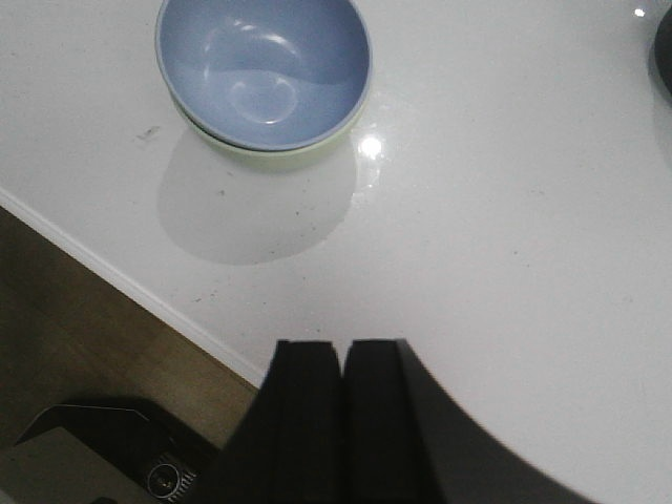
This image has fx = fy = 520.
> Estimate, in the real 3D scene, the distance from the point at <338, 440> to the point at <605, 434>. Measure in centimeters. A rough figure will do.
Approximately 30 centimeters.
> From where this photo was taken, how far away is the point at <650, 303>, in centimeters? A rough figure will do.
Approximately 35 centimeters.
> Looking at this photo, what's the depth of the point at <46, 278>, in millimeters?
Approximately 1077 millimeters.
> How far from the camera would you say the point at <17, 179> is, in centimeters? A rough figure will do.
Approximately 37 centimeters.
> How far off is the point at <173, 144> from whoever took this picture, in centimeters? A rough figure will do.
Approximately 38 centimeters.
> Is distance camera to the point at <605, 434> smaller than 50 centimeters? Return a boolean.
True
